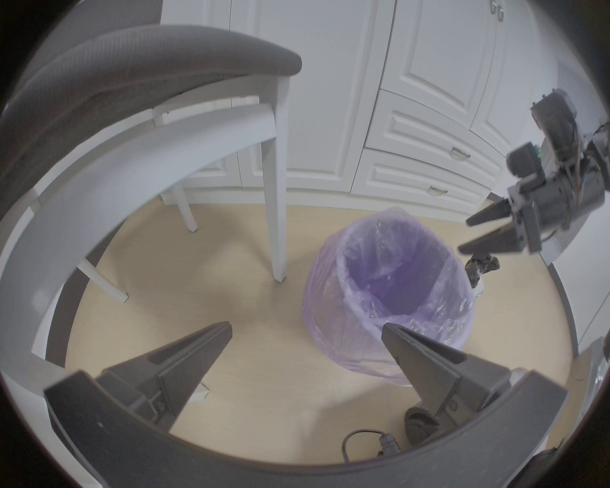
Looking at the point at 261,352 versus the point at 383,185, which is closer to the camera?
the point at 261,352

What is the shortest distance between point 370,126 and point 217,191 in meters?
0.577

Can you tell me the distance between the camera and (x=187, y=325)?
0.323 meters

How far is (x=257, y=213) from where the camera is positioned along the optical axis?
0.601m

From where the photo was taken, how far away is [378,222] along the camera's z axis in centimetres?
26.5

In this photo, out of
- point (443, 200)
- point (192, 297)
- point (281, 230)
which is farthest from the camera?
point (443, 200)

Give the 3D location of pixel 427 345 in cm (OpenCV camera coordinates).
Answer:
(5.5, 4.5, 5.5)

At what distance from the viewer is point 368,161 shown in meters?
0.498

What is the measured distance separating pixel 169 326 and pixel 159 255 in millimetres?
254

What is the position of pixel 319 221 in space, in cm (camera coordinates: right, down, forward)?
(5.5, -8.6, 60.3)

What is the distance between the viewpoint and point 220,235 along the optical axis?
0.515m

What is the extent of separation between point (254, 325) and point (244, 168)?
1.570 ft

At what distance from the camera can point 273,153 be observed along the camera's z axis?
18.4 cm

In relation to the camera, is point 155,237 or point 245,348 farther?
point 155,237

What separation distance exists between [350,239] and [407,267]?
170mm

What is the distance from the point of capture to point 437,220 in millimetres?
706

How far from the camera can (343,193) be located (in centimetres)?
60.7

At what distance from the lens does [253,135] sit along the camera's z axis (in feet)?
0.445

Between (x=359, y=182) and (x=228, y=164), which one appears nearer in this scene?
(x=228, y=164)

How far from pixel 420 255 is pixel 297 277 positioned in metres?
0.305

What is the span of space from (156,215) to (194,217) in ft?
0.667

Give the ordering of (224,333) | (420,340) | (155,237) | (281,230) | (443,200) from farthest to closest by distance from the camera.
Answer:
(443,200), (155,237), (281,230), (224,333), (420,340)

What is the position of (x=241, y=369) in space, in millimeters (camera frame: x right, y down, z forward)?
(-133, 265, 284)
